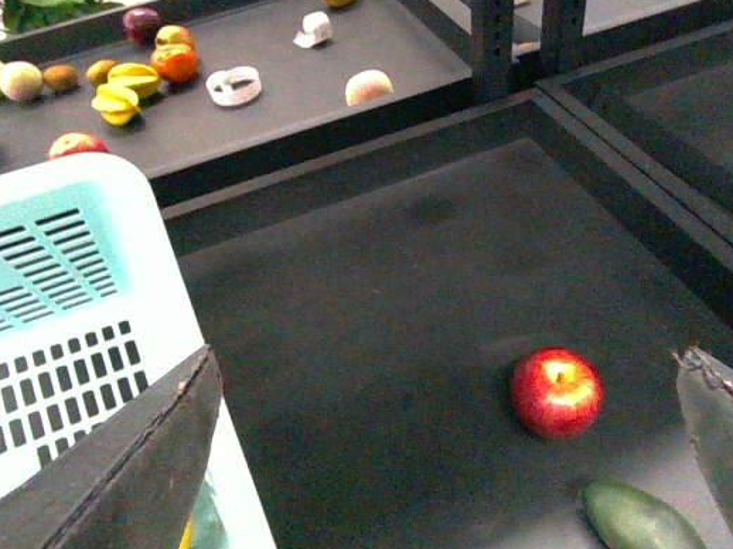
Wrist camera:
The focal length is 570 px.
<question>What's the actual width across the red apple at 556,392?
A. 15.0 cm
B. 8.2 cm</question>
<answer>B</answer>
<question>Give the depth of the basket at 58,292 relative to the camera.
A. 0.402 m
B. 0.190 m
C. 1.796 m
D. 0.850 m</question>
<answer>A</answer>
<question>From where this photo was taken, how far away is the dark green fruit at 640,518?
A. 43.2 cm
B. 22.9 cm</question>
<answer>A</answer>
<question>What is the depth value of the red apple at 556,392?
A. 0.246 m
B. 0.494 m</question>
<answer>B</answer>
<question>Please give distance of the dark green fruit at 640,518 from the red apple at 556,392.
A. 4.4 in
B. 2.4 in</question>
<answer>A</answer>
